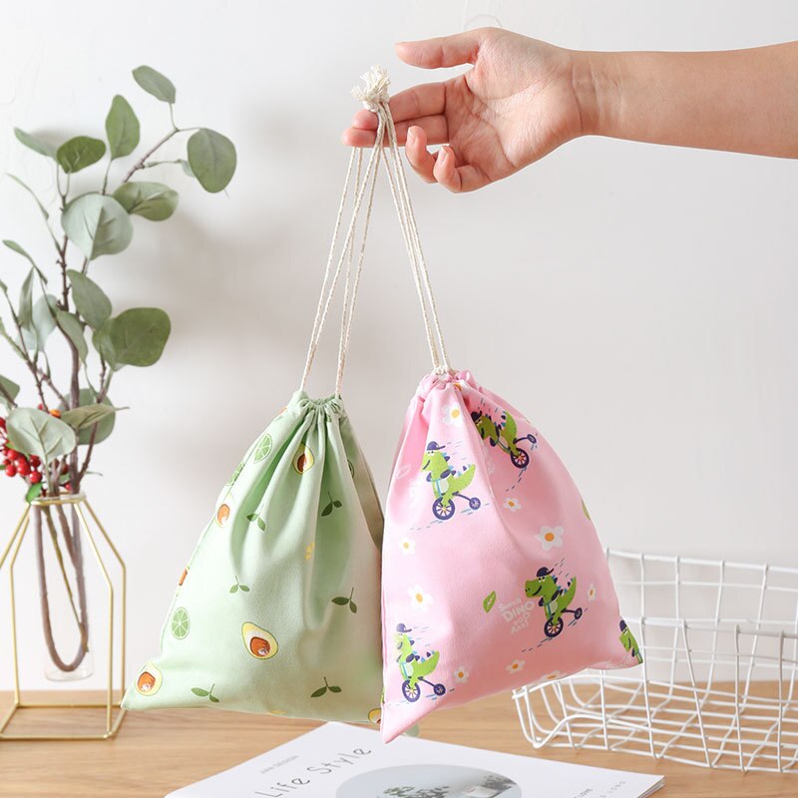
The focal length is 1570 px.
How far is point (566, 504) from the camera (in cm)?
110.7
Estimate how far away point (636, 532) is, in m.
1.460
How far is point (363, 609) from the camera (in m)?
1.086
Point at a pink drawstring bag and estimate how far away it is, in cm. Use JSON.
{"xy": [482, 543], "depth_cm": 105.5}
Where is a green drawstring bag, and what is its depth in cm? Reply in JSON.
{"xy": [286, 559], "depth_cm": 107.0}
